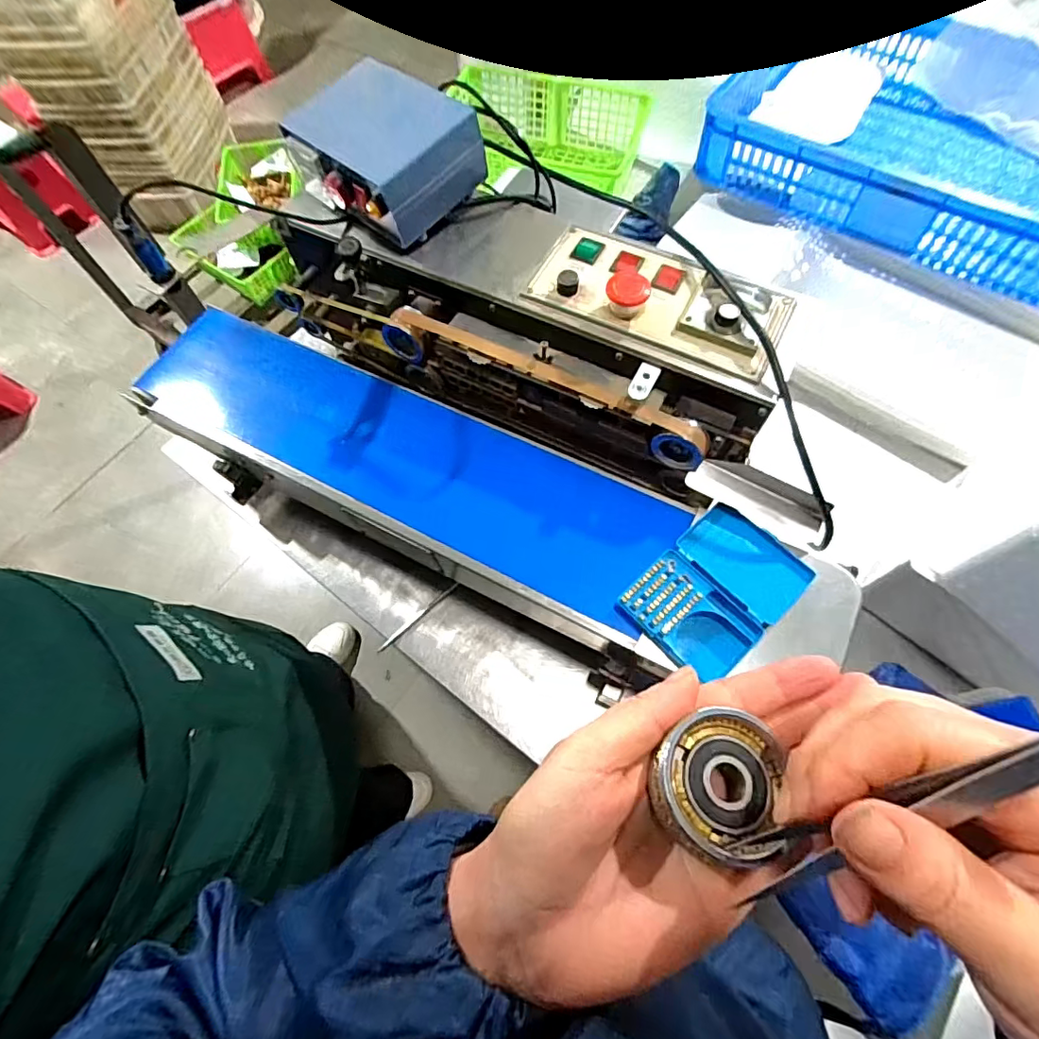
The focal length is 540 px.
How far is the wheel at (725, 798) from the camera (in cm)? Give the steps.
Opposite edges: (716, 707), (716, 865)
Physical size ≈ 5.5 cm
Size in pixels = 865 − 707 = 158 px
Depth = focal length × physical size ÷ size in pixels = 540 × 5.5 ÷ 158 = 18.8 cm
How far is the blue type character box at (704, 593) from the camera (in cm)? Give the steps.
Opposite edges: (773, 537), (663, 653)
Physical size ≈ 13.7 cm
Size in pixels = √((773 − 663)² + (653 − 537)²) = 160 px
Depth = focal length × physical size ÷ size in pixels = 540 × 13.7 ÷ 160 = 46.2 cm
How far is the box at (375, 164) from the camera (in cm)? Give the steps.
Opposite edges: (308, 99), (468, 199)
Physical size ≈ 17.9 cm
Size in pixels = √((468 − 308)² + (199 − 99)²) = 189 px
Depth = focal length × physical size ÷ size in pixels = 540 × 17.9 ÷ 189 = 51.1 cm
